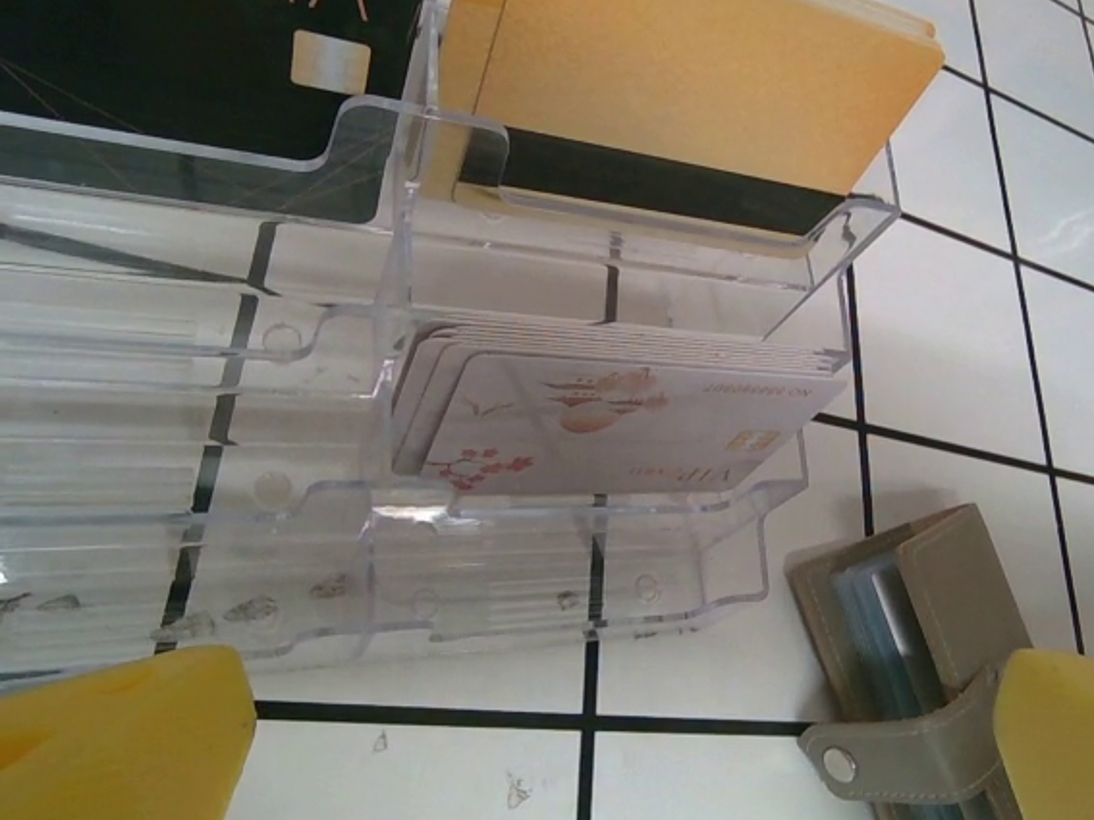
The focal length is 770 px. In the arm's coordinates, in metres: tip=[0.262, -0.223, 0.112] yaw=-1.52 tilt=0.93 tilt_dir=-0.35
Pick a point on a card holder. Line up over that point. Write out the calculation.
Card holder: at (579, 577)
Going straight down, the gripper lands at: (420, 691)
Offset right in the image: about 0.040 m
Offset up in the image: about 0.029 m
Image right, in the arm's axes = (cos(yaw), sin(yaw)) = (cos(-1.52), sin(-1.52)) = (0.051, -0.999)
Image up, in the arm's axes = (-sin(yaw), cos(yaw)) = (0.999, 0.051)
Move = offset right * image right + offset up * image up = 0.040 * (0.051, -0.999) + 0.029 * (0.999, 0.051) = (0.031, -0.038) m
New position = tip + move = (0.262, -0.223) + (0.031, -0.038) = (0.293, -0.261) m
Distance to move = sqrt(0.031^2 + (-0.038)^2) = 0.049 m
Lined up before moving (within 0.02 m)? 0.049 >= 0.02, so no
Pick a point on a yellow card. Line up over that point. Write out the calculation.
Yellow card: at (676, 58)
Going straight down, the gripper lands at: (420, 691)
Offset right in the image: about 0.009 m
Offset up in the image: about 0.102 m
Image right, in the arm's axes = (cos(yaw), sin(yaw)) = (cos(-1.52), sin(-1.52)) = (0.051, -0.999)
Image up, in the arm's axes = (-sin(yaw), cos(yaw)) = (0.999, 0.051)
Move = offset right * image right + offset up * image up = 0.009 * (0.051, -0.999) + 0.102 * (0.999, 0.051) = (0.102, -0.004) m
New position = tip + move = (0.262, -0.223) + (0.102, -0.004) = (0.364, -0.227) m
Distance to move = sqrt(0.102^2 + (-0.004)^2) = 0.102 m
Lined up before moving (within 0.02 m)? 0.102 >= 0.02, so no
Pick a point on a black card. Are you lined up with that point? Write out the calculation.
Black card: at (193, 16)
Going straight down, the gripper lands at: (420, 691)
Offset right in the image: about -0.064 m
Offset up in the image: about 0.087 m
Image right, in the arm's axes = (cos(yaw), sin(yaw)) = (cos(-1.52), sin(-1.52)) = (0.051, -0.999)
Image up, in the arm's axes = (-sin(yaw), cos(yaw)) = (0.999, 0.051)
Move = offset right * image right + offset up * image up = -0.064 * (0.051, -0.999) + 0.087 * (0.999, 0.051) = (0.084, 0.068) m
New position = tip + move = (0.262, -0.223) + (0.084, 0.068) = (0.346, -0.155) m
Distance to move = sqrt(0.084^2 + 0.068^2) = 0.108 m
Lined up (within 0.02 m)? 0.108 >= 0.02, so no
